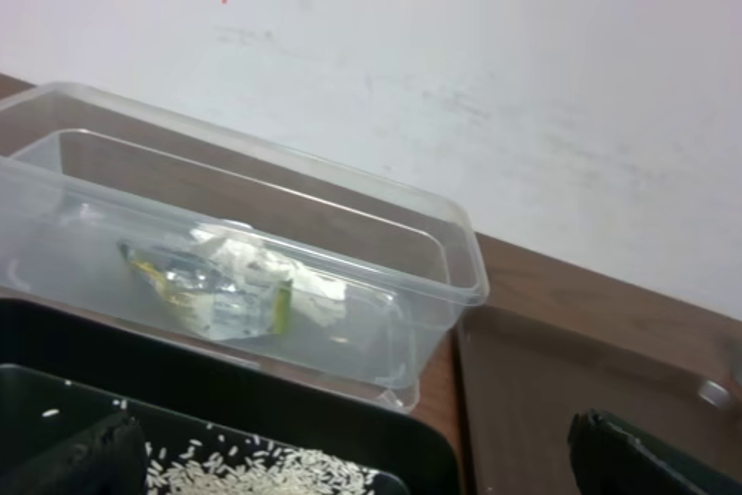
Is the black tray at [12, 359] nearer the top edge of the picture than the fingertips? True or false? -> True.
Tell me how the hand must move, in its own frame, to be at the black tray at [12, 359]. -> Left by 7.5 in / down by 3.5 in / forward by 5.6 in.
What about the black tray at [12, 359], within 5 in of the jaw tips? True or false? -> False.
